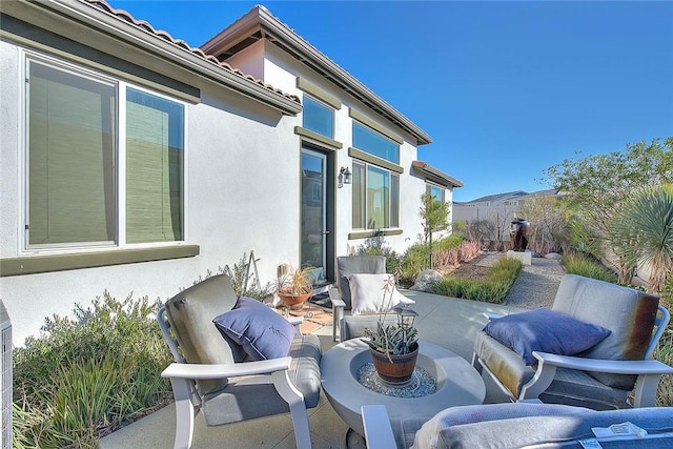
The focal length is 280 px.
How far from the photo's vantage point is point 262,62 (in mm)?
4660

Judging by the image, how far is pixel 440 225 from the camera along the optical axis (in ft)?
31.0

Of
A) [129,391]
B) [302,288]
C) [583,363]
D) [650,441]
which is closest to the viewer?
[650,441]

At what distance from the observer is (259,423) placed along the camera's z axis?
218 cm

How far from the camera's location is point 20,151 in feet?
7.84

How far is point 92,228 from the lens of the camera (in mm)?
2840

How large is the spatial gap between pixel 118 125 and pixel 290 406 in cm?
324

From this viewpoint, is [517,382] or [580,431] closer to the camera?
[580,431]

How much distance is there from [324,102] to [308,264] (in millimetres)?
3402

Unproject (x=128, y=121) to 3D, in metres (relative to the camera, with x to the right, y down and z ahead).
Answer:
(-2.30, -1.14, 3.07)

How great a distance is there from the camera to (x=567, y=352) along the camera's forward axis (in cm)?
210

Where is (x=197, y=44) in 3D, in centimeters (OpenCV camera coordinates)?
(-276, -356, 548)

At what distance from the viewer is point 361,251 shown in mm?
6824

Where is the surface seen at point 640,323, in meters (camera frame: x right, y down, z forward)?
(2.22, 0.72, 2.02)

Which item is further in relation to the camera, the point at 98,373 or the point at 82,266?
the point at 82,266

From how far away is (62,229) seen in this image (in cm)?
264

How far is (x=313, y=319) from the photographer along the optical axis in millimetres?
4277

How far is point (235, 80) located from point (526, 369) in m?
4.43

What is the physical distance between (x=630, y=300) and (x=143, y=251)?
4.54 m

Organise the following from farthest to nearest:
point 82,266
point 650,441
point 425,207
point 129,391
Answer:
point 425,207, point 82,266, point 129,391, point 650,441

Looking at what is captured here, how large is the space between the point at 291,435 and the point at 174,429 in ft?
2.94

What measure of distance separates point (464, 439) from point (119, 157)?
3.70 m

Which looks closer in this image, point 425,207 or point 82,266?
point 82,266
